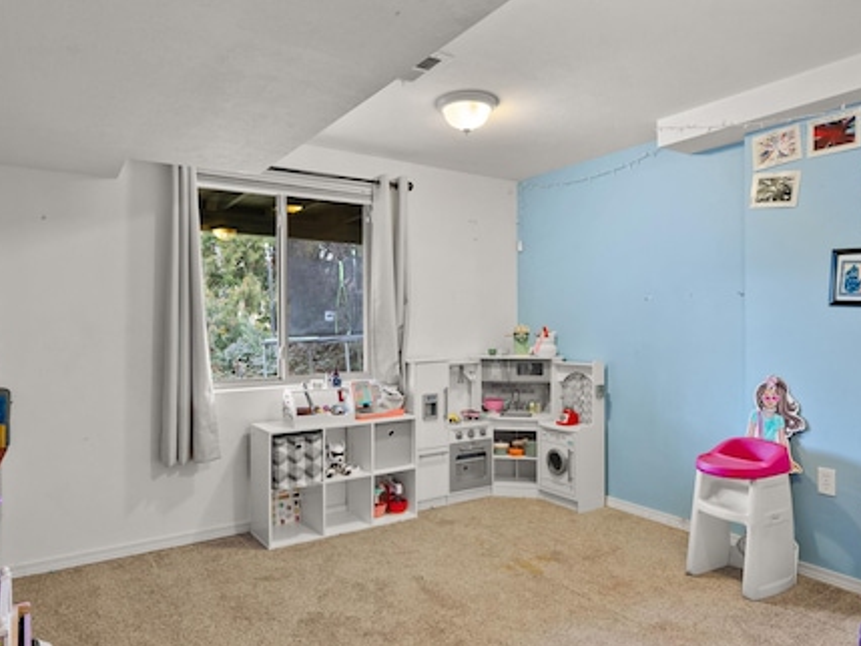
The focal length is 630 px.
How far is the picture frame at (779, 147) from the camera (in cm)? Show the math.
Edges: (751, 154), (801, 140)
Physical size ≈ 27.0 cm
Size in the image = √((801 − 751)² + (154 − 140)²) = 52 px
Depth = focal length × physical size / size in the image = 630 × 27.0 / 52 = 327.1 cm
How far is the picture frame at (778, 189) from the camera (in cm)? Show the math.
Edges: (750, 190), (799, 189)
Physical size ≈ 25.7 cm
Size in the image = √((799 − 750)² + (190 − 189)²) = 49 px
Depth = focal length × physical size / size in the image = 630 × 25.7 / 49 = 330.4 cm
